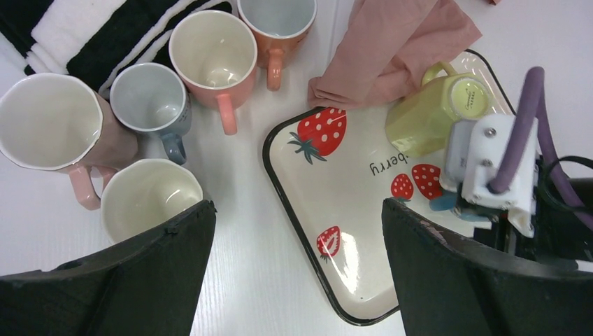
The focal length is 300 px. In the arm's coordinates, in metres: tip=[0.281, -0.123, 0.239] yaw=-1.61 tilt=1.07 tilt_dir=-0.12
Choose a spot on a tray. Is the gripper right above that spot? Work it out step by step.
Tray: at (334, 182)
Spot straight below the gripper: (273, 218)
Offset right in the picture ≈ 0.077 m
Offset up in the picture ≈ 0.045 m
Picture right, in the arm's axes = (cos(yaw), sin(yaw)) = (cos(-1.61), sin(-1.61)) = (-0.039, -0.999)
Picture up, in the arm's axes = (-sin(yaw), cos(yaw)) = (0.999, -0.039)
Move = offset right · picture right + offset up · picture up = 0.077 · (-0.039, -0.999) + 0.045 · (0.999, -0.039) = (0.042, -0.079) m
Goal = tip + move = (0.281, -0.123) + (0.042, -0.079) = (0.323, -0.202) m
Length of the move = √(0.042² + (-0.079)²) = 0.089 m
Lined up (within 0.02 m)? 0.089 ≥ 0.02, so no
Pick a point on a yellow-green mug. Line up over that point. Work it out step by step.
Yellow-green mug: at (452, 98)
Spot straight below the gripper: (273, 218)
Offset right in the picture ≈ 0.171 m
Offset up in the picture ≈ 0.115 m
Picture right, in the arm's axes = (cos(yaw), sin(yaw)) = (cos(-1.61), sin(-1.61)) = (-0.039, -0.999)
Picture up, in the arm's axes = (-sin(yaw), cos(yaw)) = (0.999, -0.039)
Move = offset right · picture right + offset up · picture up = 0.171 · (-0.039, -0.999) + 0.115 · (0.999, -0.039) = (0.108, -0.175) m
Goal = tip + move = (0.281, -0.123) + (0.108, -0.175) = (0.389, -0.298) m
Length of the move = √(0.108² + (-0.175)²) = 0.206 m
Lined up before moving (within 0.02 m)? 0.206 ≥ 0.02, so no
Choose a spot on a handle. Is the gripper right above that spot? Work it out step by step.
Handle: at (225, 104)
Spot straight below the gripper: (273, 218)
Offset right in the picture ≈ -0.052 m
Offset up in the picture ≈ 0.107 m
Picture right, in the arm's axes = (cos(yaw), sin(yaw)) = (cos(-1.61), sin(-1.61)) = (-0.039, -0.999)
Picture up, in the arm's axes = (-sin(yaw), cos(yaw)) = (0.999, -0.039)
Move = offset right · picture right + offset up · picture up = -0.052 · (-0.039, -0.999) + 0.107 · (0.999, -0.039) = (0.109, 0.048) m
Goal = tip + move = (0.281, -0.123) + (0.109, 0.048) = (0.390, -0.075) m
Length of the move = √(0.109² + 0.048²) = 0.119 m
Lined up (within 0.02 m)? 0.119 ≥ 0.02, so no
